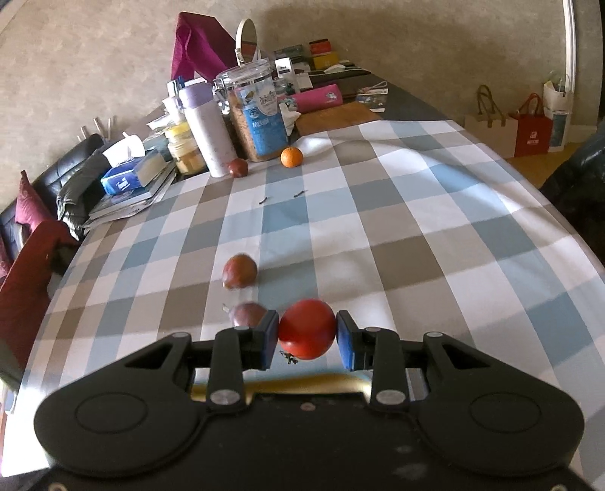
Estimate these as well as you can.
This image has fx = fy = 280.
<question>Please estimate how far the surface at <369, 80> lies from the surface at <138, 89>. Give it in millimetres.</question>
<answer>1358 mm.</answer>
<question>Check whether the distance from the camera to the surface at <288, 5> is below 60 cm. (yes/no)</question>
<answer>No.</answer>
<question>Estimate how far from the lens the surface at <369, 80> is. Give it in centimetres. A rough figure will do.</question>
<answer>87 cm.</answer>
